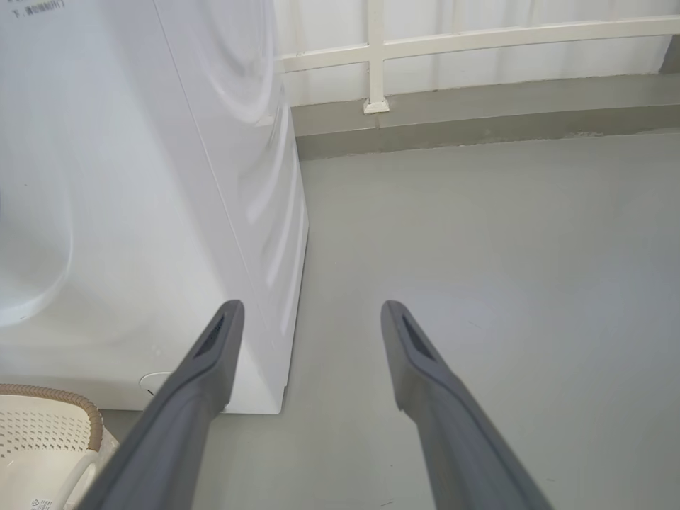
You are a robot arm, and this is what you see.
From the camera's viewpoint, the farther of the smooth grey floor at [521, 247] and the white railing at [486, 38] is the white railing.
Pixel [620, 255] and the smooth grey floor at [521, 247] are 5.8 inches apart.
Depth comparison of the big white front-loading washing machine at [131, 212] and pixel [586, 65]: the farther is pixel [586, 65].
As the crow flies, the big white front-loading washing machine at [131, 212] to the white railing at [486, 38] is 38.3 inches.
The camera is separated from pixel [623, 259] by 23.6 inches.
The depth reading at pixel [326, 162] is 37.4 inches.
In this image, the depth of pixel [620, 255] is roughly 23.9 inches.
